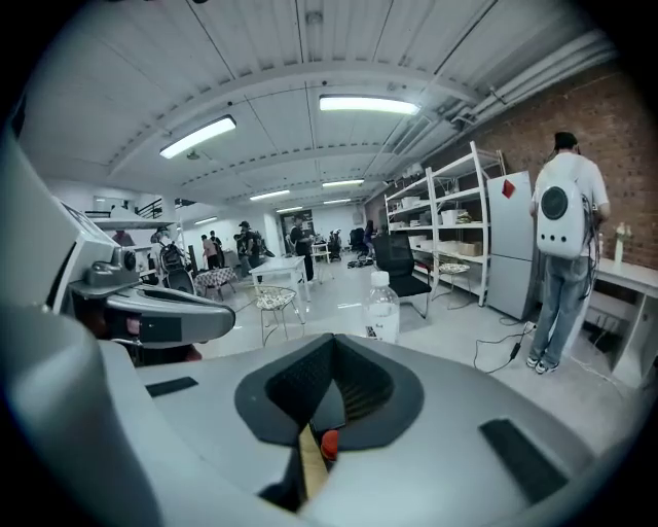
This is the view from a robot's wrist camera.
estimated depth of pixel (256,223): 495 centimetres.
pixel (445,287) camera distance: 218 centimetres.
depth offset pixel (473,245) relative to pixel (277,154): -125 centimetres.
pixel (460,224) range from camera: 169 centimetres.
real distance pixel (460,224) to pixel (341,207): 401 centimetres.
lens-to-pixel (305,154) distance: 280 centimetres.
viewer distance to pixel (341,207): 523 centimetres.
